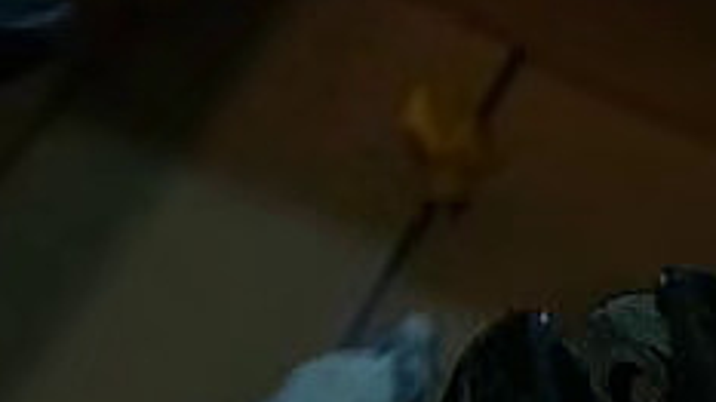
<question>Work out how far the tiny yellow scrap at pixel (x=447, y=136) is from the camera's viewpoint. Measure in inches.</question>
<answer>about 14.7 inches</answer>
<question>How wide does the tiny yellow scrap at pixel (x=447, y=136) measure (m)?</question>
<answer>about 0.022 metres</answer>
